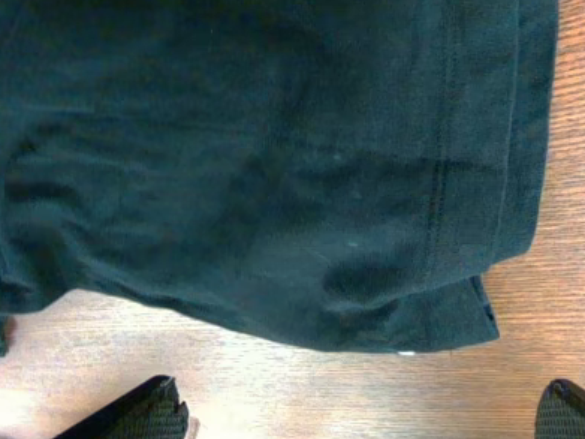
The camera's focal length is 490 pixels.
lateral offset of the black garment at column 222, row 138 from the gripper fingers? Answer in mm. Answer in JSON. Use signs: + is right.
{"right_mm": -59}
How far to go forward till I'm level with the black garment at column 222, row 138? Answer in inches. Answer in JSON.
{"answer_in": 5.2}
